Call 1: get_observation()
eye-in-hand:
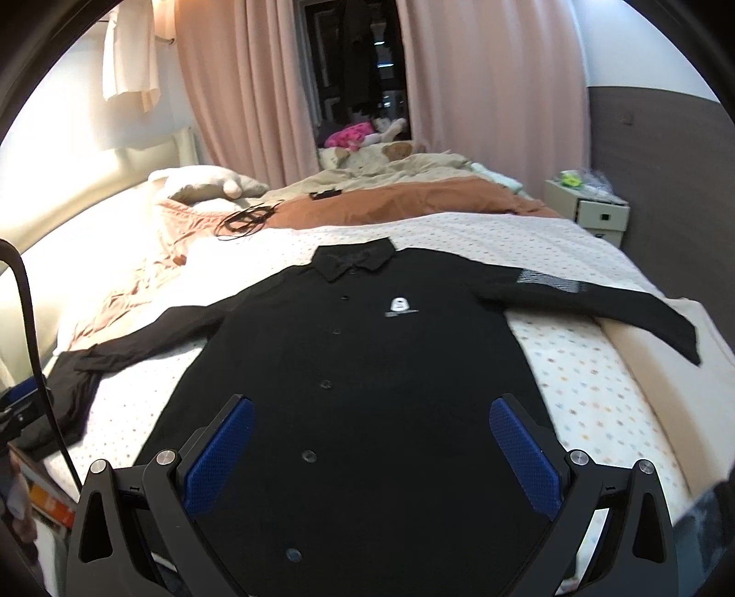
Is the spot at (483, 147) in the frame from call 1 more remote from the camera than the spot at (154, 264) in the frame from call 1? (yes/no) yes
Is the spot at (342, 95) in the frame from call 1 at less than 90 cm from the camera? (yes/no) no
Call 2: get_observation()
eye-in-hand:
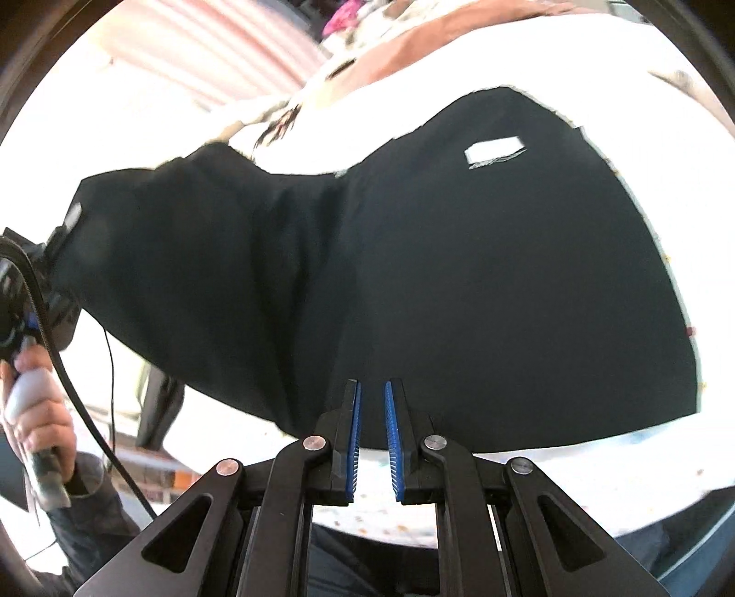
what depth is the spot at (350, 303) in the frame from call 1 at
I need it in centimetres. 50.1 cm
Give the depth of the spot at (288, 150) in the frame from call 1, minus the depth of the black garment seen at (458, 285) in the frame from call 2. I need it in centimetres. 127.9 cm
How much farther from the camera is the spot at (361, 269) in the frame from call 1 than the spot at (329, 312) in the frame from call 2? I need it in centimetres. 39.6 cm
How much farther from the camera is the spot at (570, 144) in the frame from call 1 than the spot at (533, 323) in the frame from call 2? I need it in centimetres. 105.8 cm
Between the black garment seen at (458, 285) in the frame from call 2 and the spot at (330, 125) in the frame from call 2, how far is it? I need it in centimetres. 64.5 cm
